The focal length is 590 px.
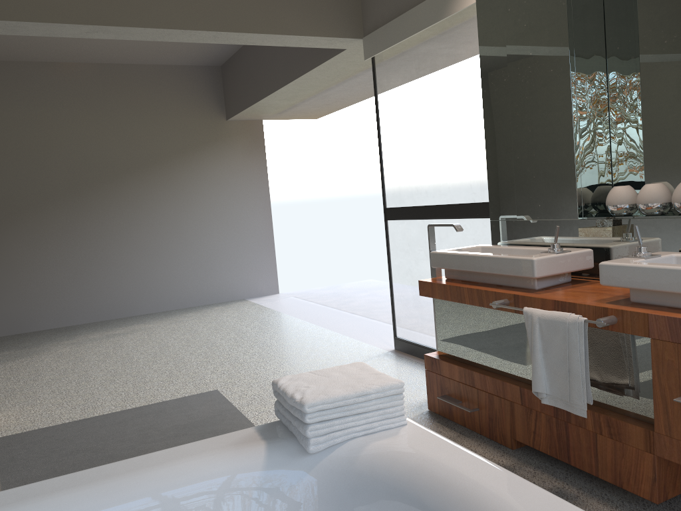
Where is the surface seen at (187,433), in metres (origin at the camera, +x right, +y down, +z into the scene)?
(-0.81, 0.98, 3.14)

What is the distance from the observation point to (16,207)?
6536 millimetres

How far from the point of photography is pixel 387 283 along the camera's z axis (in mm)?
8064

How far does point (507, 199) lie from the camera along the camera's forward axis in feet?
10.2

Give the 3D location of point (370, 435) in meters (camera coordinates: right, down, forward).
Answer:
(0.08, 0.52, 1.64)

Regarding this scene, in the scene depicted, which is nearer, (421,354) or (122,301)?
(421,354)

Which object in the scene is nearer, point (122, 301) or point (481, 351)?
point (481, 351)

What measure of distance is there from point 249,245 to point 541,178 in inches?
210

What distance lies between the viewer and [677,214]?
237 cm

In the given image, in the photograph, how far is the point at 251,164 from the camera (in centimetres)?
772

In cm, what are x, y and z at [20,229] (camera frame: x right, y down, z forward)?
(-356, -22, 656)

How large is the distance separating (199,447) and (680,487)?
1631 millimetres

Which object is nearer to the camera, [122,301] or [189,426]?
[189,426]

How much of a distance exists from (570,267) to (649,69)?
0.93 m

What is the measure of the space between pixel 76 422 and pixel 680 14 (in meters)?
3.69

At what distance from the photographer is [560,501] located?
1214mm

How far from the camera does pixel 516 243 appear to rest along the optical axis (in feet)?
10.2

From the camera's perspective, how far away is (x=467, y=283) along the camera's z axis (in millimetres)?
2888

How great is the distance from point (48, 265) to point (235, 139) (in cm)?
269

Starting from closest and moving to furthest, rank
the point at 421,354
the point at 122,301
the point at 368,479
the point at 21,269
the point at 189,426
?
the point at 368,479
the point at 189,426
the point at 421,354
the point at 21,269
the point at 122,301

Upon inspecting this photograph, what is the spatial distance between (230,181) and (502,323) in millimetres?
5532

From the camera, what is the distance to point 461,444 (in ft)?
8.91

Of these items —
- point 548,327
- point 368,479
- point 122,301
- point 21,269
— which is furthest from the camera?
point 122,301
